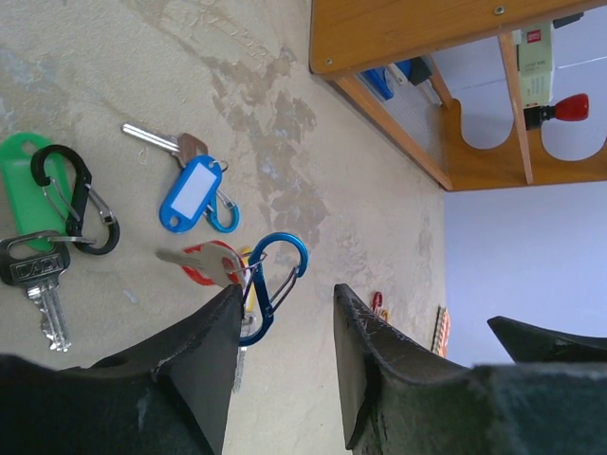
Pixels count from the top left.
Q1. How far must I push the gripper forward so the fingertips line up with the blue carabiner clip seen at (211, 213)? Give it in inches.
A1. 3.1in

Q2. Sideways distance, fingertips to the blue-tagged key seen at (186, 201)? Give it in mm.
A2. 60mm to the left

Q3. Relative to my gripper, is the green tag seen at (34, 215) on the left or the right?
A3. Left

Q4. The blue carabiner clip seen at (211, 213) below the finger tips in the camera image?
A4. No

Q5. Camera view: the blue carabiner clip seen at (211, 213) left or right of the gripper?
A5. Left

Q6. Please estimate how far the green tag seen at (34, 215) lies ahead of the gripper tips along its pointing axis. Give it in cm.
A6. 2.3cm

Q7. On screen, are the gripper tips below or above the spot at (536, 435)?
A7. Above

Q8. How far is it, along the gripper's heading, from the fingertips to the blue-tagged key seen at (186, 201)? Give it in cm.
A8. 7.0cm

